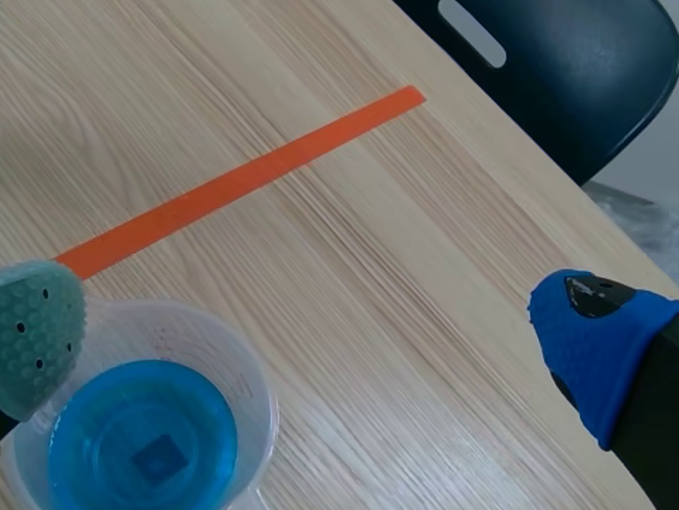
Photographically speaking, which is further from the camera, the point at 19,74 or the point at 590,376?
the point at 19,74

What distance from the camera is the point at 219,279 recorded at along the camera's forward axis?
33.4 centimetres

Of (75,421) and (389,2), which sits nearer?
(75,421)

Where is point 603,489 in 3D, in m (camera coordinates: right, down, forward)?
(0.170, 0.151, 0.344)

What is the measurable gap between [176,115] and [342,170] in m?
0.120

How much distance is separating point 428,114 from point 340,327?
0.215 m

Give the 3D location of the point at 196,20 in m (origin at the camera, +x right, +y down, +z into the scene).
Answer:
(-0.110, -0.180, 0.433)

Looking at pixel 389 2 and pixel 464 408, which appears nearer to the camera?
pixel 464 408

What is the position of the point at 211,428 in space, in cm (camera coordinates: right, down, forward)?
(-6.2, 8.4, 26.8)

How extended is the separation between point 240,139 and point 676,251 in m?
1.618

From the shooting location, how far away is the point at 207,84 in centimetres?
40.5

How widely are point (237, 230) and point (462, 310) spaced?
160 mm

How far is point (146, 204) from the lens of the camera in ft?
1.126

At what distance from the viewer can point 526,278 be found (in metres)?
0.410

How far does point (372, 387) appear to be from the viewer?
1.083 ft

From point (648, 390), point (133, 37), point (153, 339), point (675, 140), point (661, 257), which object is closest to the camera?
point (648, 390)

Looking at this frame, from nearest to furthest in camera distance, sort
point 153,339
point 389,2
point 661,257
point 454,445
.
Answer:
point 153,339, point 454,445, point 389,2, point 661,257

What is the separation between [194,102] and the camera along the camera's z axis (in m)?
0.393

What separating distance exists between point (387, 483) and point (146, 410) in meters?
0.136

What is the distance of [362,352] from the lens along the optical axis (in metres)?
0.339

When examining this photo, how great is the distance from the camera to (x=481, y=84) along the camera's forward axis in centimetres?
66.6

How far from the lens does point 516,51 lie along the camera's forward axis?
0.603m

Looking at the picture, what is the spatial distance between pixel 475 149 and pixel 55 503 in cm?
38.0
